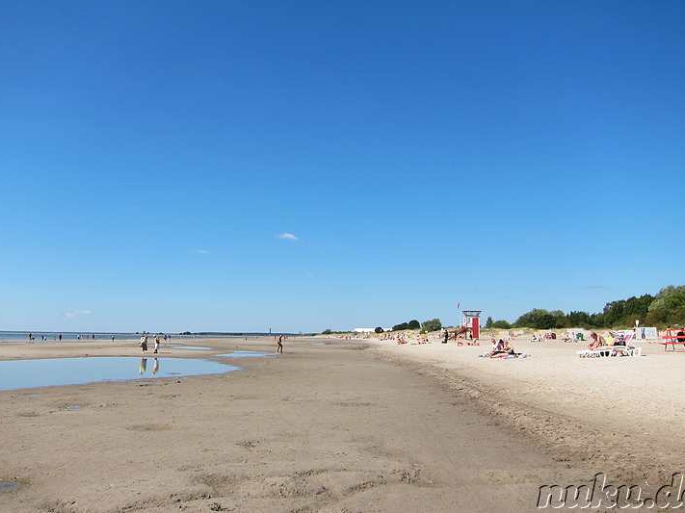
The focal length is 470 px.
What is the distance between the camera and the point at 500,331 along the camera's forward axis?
7715cm

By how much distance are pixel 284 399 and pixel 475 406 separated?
5235 millimetres

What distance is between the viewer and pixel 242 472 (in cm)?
646

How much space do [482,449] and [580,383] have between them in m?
7.82

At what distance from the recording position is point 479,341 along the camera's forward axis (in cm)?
5690

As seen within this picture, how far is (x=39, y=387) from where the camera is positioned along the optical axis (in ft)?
53.4

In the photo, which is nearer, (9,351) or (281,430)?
(281,430)

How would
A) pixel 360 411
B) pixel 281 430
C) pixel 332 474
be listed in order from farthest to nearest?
pixel 360 411 → pixel 281 430 → pixel 332 474

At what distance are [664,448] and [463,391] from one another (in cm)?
847

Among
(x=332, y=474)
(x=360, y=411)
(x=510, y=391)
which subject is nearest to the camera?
(x=332, y=474)

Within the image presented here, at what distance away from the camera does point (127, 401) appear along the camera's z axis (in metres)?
12.8

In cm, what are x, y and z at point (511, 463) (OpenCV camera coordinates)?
(247, 305, 705)

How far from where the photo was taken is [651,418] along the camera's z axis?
364 inches

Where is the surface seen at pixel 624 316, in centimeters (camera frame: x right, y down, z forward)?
(4324, 923, 7430)

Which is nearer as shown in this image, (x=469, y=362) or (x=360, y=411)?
(x=360, y=411)

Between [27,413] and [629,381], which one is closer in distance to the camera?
[27,413]

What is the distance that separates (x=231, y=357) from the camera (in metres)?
36.5

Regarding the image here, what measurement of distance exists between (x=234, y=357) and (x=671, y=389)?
30136 mm

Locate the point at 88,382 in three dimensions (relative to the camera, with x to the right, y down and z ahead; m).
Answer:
(-9.81, 4.88, 17.90)

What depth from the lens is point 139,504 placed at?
516 centimetres

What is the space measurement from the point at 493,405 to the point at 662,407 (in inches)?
143

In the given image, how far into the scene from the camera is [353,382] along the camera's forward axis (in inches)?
734

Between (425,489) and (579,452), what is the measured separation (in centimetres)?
306
